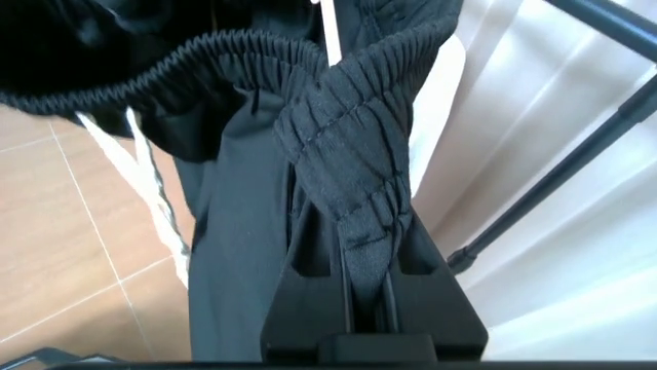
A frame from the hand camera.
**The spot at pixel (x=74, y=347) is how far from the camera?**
The estimated depth of the spot at pixel (x=74, y=347) from the camera is 1016 mm.

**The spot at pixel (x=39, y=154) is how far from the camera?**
The estimated depth of the spot at pixel (x=39, y=154) from the camera is 1409 mm.

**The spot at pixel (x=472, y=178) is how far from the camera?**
The estimated depth of the spot at pixel (x=472, y=178) from the camera is 830 mm.

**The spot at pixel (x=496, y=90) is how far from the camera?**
The estimated depth of the spot at pixel (x=496, y=90) from the camera is 675 mm.

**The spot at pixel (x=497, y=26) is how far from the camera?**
The estimated depth of the spot at pixel (x=497, y=26) from the camera is 610 mm.

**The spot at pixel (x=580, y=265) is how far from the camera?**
The estimated depth of the spot at pixel (x=580, y=265) from the camera is 682 mm.

